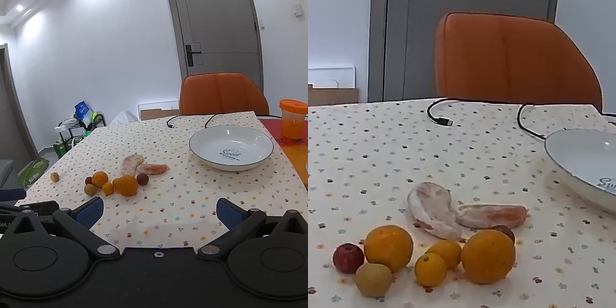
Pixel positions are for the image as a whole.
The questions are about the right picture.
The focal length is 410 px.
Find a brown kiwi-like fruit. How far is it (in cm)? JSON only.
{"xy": [374, 279], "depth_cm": 29.8}
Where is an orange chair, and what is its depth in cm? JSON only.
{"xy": [515, 60], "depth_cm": 90.6}
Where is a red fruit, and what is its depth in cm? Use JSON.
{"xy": [348, 258], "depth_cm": 31.9}
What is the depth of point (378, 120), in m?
0.625
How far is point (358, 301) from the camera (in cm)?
30.2
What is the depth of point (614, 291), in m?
0.327
